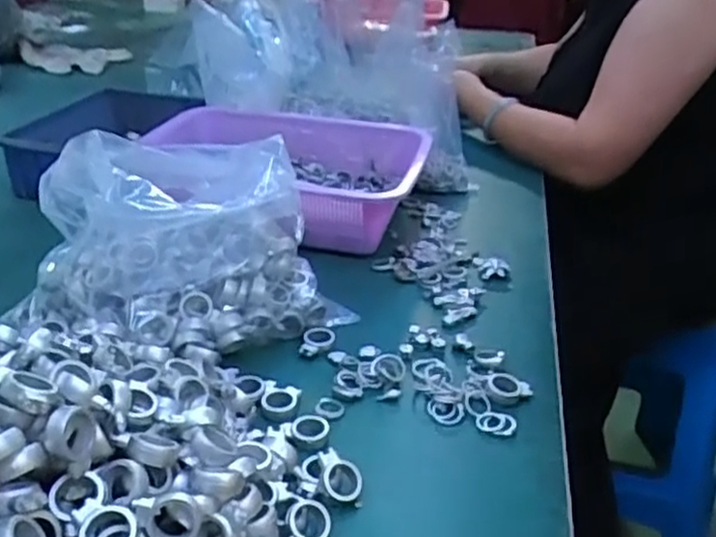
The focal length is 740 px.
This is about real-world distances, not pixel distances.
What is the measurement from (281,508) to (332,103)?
1.810 feet

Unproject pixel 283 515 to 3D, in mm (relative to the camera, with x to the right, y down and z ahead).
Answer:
(-45, 148, 442)

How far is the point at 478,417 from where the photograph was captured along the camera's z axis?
523 mm

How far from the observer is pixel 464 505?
457 millimetres

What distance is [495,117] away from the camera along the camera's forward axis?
3.031 feet

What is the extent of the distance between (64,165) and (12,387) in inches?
8.04

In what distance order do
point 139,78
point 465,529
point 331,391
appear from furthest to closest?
point 139,78 → point 331,391 → point 465,529

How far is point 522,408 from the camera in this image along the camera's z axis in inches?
20.89

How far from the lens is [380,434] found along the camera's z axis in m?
0.512

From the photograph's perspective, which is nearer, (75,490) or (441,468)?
(75,490)

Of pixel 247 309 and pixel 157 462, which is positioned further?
pixel 247 309

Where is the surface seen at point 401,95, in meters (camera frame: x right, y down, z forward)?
(0.051, -0.200, 0.857)

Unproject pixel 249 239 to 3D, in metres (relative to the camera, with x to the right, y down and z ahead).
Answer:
(-0.088, -0.023, 0.598)

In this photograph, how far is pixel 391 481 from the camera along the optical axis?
18.56 inches

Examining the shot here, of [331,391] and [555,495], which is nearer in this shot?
[555,495]

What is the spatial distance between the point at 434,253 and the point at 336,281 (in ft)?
0.342

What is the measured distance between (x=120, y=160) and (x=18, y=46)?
809 mm

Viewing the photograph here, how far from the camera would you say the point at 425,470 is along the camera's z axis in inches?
18.98

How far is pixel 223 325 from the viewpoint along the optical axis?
569 mm

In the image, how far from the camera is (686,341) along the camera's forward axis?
3.498 feet

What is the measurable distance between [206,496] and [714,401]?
0.976 meters

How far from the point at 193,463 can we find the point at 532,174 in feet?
1.978

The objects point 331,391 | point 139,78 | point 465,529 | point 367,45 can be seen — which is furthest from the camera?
point 367,45
